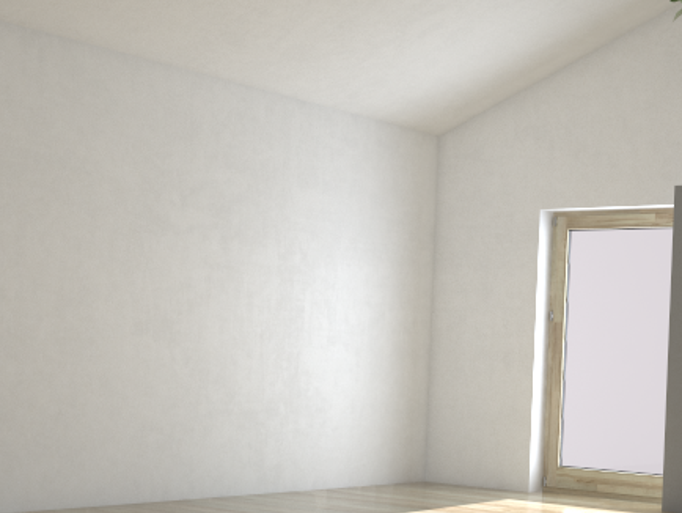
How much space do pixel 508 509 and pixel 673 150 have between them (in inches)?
112

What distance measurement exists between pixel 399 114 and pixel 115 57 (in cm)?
265

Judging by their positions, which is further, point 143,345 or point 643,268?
point 643,268

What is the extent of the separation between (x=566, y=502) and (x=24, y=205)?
13.9 feet

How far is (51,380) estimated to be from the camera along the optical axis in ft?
27.2

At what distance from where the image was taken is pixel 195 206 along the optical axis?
921 centimetres

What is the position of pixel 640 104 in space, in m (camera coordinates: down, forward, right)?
(-1.10, 10.11, 2.18)

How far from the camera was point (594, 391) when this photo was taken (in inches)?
409

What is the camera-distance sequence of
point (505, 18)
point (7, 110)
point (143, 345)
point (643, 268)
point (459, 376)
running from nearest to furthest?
point (7, 110), point (143, 345), point (505, 18), point (643, 268), point (459, 376)

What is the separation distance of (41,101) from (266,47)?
157 cm

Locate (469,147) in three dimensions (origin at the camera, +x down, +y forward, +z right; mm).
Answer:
(-859, 11068, 1018)

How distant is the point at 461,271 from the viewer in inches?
434

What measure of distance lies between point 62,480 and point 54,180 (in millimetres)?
1766

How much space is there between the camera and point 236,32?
8.85 m

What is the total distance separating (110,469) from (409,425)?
3.01 m

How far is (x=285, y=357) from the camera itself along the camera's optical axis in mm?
9833

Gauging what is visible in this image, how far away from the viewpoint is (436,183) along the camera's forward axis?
11.2 meters

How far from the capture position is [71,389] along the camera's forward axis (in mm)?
8407

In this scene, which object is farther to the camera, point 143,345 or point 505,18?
point 505,18

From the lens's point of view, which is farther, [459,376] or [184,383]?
[459,376]

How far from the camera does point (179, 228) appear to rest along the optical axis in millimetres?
9097

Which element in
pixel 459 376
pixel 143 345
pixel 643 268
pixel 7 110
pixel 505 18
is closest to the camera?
pixel 7 110

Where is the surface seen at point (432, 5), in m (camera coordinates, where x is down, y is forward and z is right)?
(-1.61, 9.13, 0.60)
